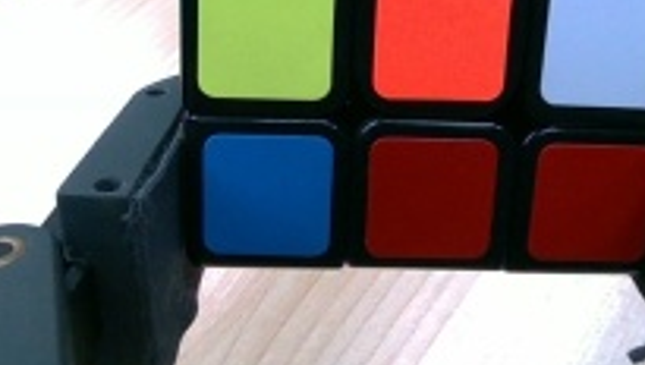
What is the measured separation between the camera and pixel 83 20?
1.269 ft

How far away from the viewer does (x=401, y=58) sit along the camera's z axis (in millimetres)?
82

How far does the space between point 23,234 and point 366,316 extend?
143 millimetres

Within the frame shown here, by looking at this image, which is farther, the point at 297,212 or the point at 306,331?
the point at 306,331

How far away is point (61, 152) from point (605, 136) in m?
0.270

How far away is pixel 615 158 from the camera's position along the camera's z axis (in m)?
0.084

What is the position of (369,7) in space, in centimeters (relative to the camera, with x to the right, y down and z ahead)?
(0.6, -2.1, 8.0)

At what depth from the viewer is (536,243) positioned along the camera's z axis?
0.292ft

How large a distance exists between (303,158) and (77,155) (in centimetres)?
23.9

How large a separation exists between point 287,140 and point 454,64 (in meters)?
0.023

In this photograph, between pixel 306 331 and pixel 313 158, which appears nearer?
pixel 313 158

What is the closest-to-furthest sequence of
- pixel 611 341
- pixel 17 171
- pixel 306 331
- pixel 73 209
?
pixel 73 209, pixel 611 341, pixel 306 331, pixel 17 171

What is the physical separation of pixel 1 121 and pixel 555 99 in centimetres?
31.8

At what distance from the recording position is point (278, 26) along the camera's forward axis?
82 millimetres

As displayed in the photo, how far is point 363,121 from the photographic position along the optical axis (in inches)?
3.40

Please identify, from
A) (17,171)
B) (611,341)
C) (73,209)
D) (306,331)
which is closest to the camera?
(73,209)

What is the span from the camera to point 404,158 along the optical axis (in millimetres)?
85

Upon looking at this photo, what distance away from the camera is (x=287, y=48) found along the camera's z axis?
83 millimetres

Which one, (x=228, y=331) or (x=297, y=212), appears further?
(x=228, y=331)

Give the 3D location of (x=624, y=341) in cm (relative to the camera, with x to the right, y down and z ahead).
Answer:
(7.8, 4.0, 17.8)

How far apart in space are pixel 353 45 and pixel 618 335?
13.4 centimetres

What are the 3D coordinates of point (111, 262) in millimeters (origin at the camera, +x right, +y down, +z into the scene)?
(-22, 8, 74)

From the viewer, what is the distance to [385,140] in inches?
3.33
